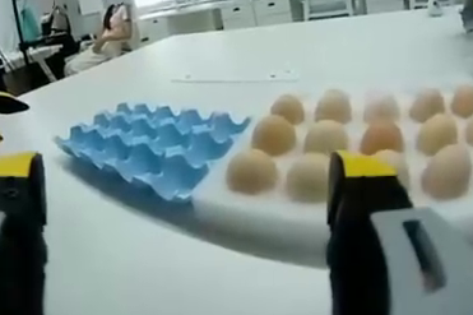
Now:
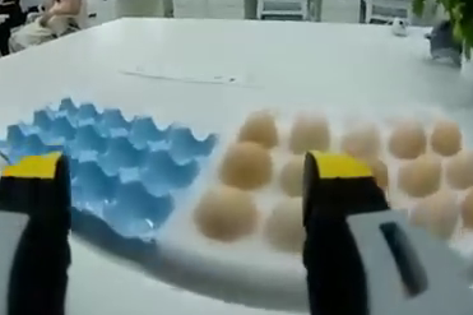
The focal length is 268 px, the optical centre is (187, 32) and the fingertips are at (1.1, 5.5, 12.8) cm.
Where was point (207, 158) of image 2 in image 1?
[240, 135]
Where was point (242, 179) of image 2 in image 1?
[268, 145]
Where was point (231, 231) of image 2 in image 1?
[256, 186]
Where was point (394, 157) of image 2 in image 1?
[411, 122]
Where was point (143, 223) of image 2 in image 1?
[183, 188]
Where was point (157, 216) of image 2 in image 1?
[194, 181]
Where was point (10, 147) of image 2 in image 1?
[73, 142]
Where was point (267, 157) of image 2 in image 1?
[292, 129]
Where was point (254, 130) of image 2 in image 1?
[281, 107]
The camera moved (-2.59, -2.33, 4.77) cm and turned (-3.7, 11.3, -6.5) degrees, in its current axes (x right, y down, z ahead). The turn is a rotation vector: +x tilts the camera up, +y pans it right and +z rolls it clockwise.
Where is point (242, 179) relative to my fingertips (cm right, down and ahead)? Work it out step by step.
Match in image 1: (268, 145)
Lens distortion: too large to triangulate
Estimated depth ~ 18.5 cm
Right of the camera ~ 4.4 cm
Down from the camera ~ 11.5 cm
Offset = (right, down, depth) - fingertips = (4.4, 11.5, 18.5) - (1.1, 5.5, 12.8) = (3.3, 6.0, 5.7) cm
Between the fingers? no
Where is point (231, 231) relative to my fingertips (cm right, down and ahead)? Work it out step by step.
Match in image 1: (256, 186)
Lens distortion: too large to triangulate
Estimated depth ~ 13.7 cm
Right of the camera ~ 2.9 cm
Down from the camera ~ 12.9 cm
Offset = (right, down, depth) - fingertips = (2.9, 12.9, 13.7) - (1.1, 5.5, 12.8) = (1.8, 7.4, 0.9) cm
Between the fingers? no
